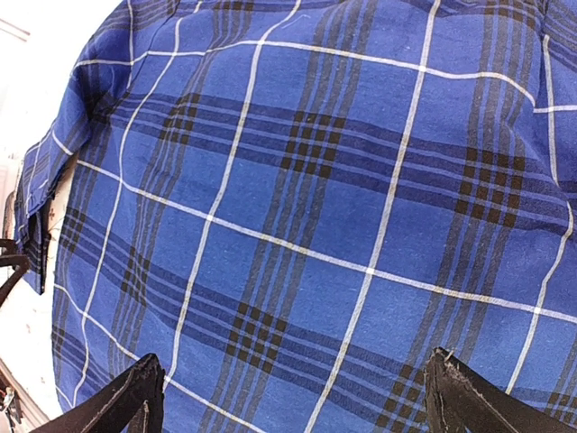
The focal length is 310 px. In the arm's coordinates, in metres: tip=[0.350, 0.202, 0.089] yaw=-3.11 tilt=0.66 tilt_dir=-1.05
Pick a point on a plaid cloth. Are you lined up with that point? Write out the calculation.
Plaid cloth: pixel (323, 193)
Where the gripper would land if it went straight down: (341, 321)
Error right in the picture ≈ -0.009 m
Error up in the picture ≈ 0.075 m
Picture right, in the arm's axes = (cos(yaw), sin(yaw)) = (cos(-3.11), sin(-3.11)) = (-1.000, -0.032)
Picture up, in the arm's axes = (-sin(yaw), cos(yaw)) = (0.032, -1.000)
Move = error right × picture right + error up × picture up = -0.009 × (-1.000, -0.032) + 0.075 × (0.032, -1.000) = (0.011, -0.075) m
Target = tip + move = (0.350, 0.202) + (0.011, -0.075) = (0.361, 0.127) m
Length of the move = √(0.011² + (-0.075)²) = 0.076 m
Lined up (within 0.02 m)? 0.076 ≥ 0.02, so no
